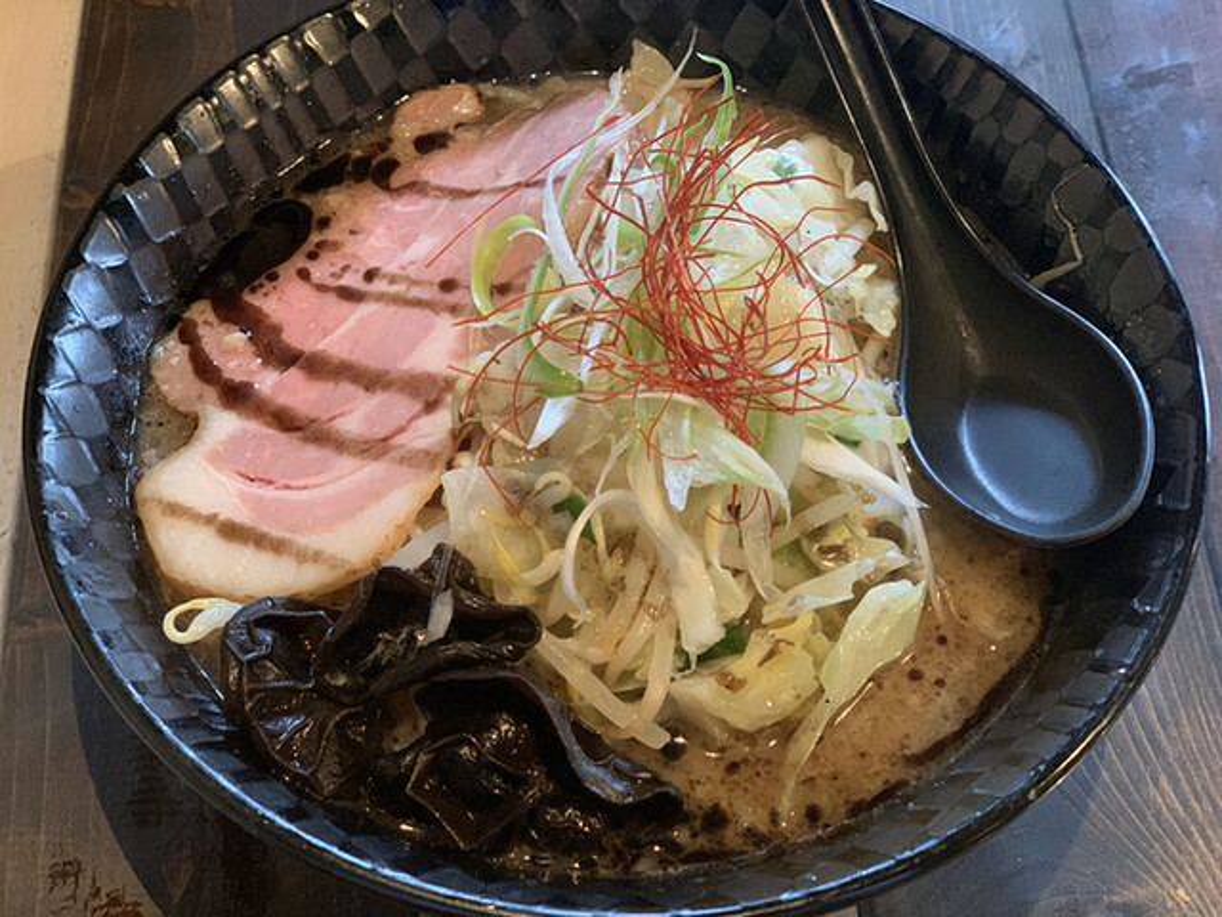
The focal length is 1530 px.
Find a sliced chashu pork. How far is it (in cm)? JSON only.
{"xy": [342, 367], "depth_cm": 30.7}
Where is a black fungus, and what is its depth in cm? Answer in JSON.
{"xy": [463, 703], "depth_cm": 26.0}
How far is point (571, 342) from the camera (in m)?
0.27
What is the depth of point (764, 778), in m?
0.27
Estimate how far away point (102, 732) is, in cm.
28.6
